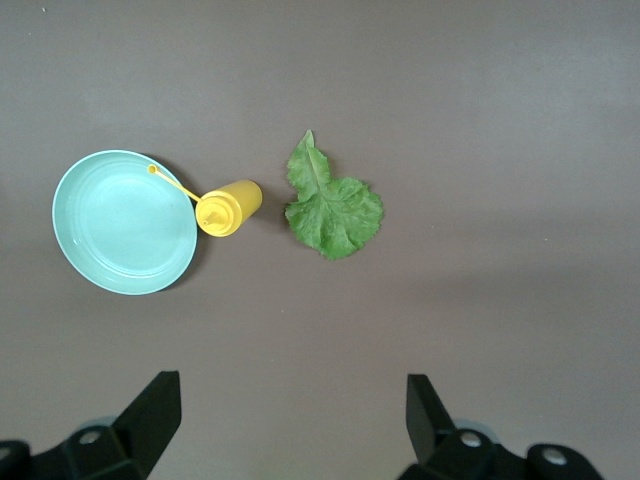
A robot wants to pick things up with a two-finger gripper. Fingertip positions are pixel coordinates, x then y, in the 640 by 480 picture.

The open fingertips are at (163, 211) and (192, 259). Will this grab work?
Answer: No

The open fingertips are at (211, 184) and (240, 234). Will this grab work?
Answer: Yes

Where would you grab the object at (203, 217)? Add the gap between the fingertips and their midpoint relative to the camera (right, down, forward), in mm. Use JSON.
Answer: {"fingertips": [[191, 232], [244, 179]], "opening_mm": 81, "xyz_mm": [-109, -36, 403]}

